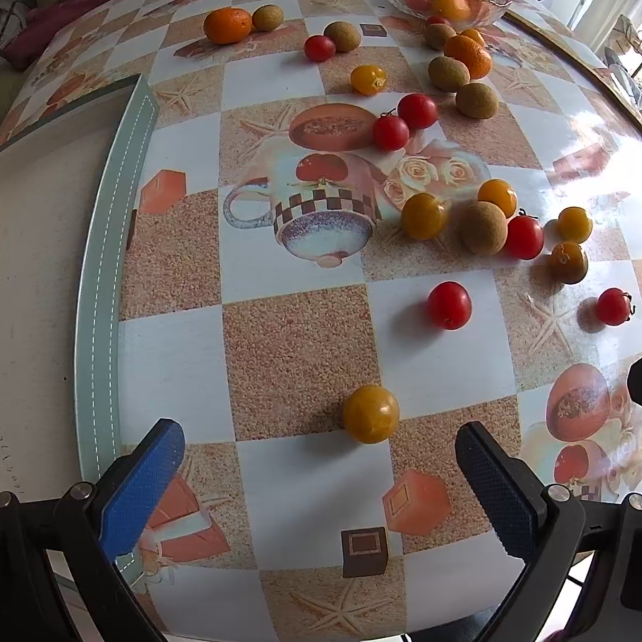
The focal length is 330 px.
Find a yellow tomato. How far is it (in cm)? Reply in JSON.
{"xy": [370, 414], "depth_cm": 11.7}
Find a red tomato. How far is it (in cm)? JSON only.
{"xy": [447, 305], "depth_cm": 12.5}
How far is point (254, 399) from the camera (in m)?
0.14
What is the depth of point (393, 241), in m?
0.15
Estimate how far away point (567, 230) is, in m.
0.14
